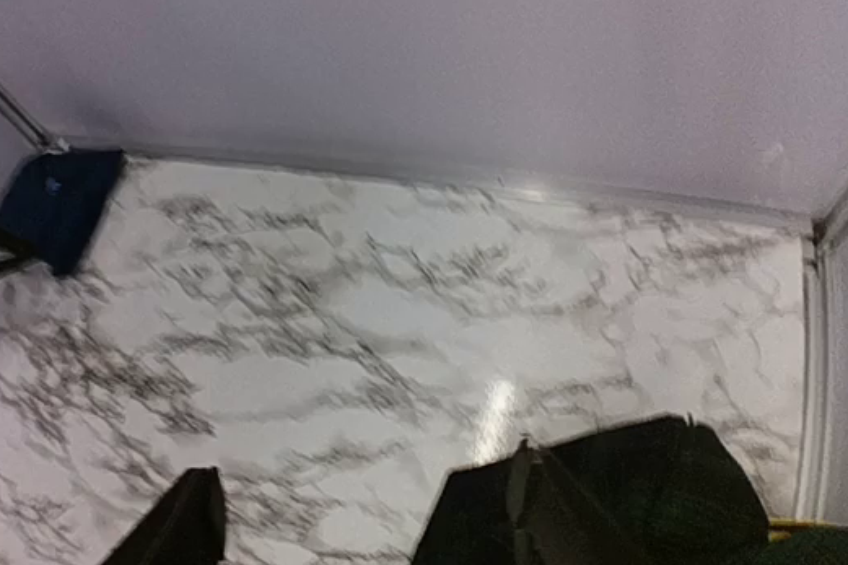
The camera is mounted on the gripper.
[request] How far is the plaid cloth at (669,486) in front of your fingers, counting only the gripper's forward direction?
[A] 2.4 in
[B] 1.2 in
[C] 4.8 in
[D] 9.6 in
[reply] [C]
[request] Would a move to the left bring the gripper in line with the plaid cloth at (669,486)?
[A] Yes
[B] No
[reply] [B]
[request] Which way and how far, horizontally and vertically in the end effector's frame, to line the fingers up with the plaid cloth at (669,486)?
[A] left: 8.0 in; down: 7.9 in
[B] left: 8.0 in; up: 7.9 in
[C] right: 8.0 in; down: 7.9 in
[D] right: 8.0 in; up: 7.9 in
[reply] [C]
